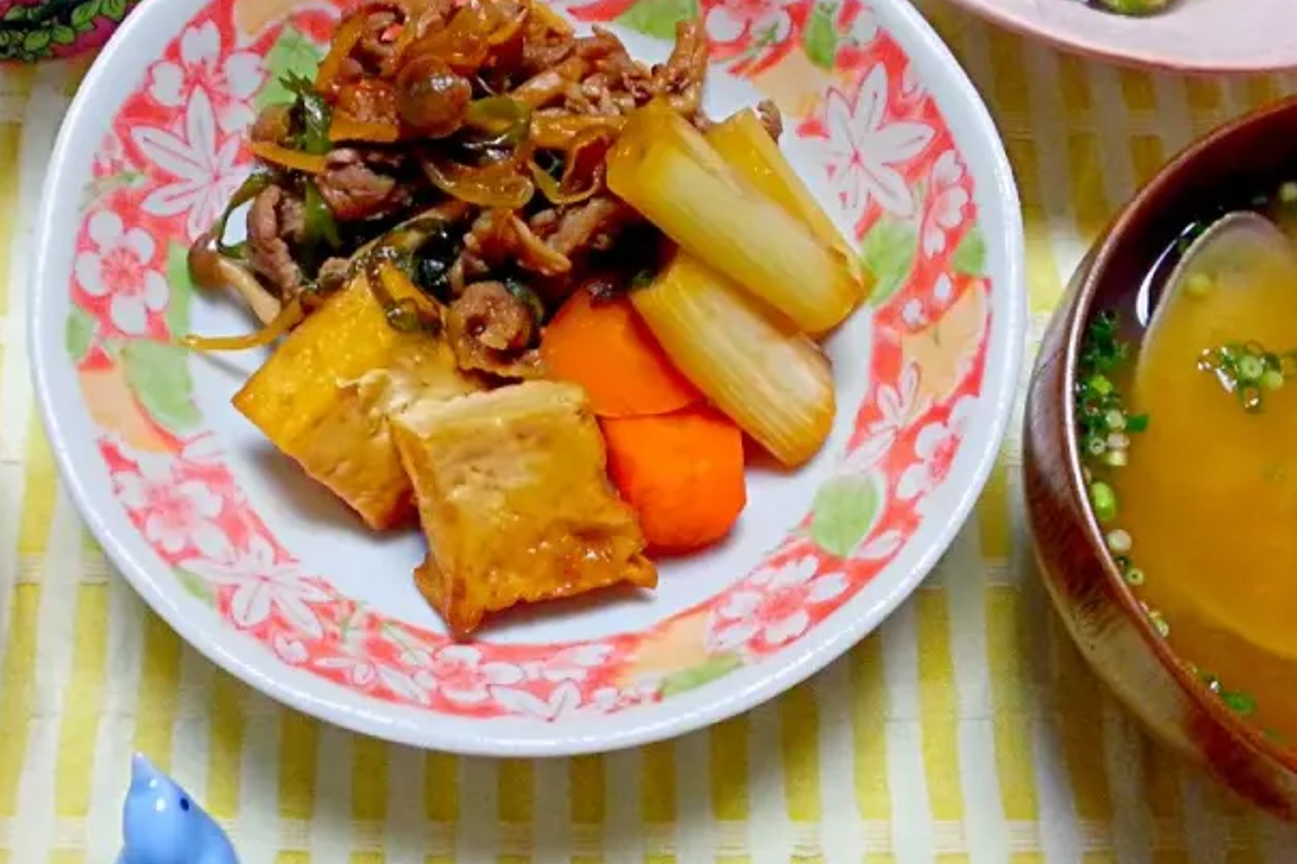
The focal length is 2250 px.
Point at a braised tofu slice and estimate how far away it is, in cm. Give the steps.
Location: (515, 500)
Edges: (431, 401), (590, 590)
Apparent size = √((590 - 431)² + (590 - 401)²) = 247 px
Physical size ≈ 4.4 cm
Depth = focal length · physical size / apparent size = 2250 · 4.4 / 247 = 40.1 cm
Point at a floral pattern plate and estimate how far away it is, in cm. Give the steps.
Location: (356, 579)
Edges: (39, 365), (1017, 236)
Apparent size = √((1017 - 39)² + (365 - 236)²) = 986 px
Physical size ≈ 18.4 cm
Depth = focal length · physical size / apparent size = 2250 · 18.4 / 986 = 42.0 cm
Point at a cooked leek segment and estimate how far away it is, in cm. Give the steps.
Location: (729, 221)
Edges: (622, 133), (847, 316)
Apparent size = √((847 - 622)² + (316 - 133)²) = 290 px
Physical size ≈ 5.4 cm
Depth = focal length · physical size / apparent size = 2250 · 5.4 / 290 = 41.9 cm
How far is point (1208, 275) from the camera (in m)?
0.416
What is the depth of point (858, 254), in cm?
44.0
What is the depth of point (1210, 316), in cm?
41.6
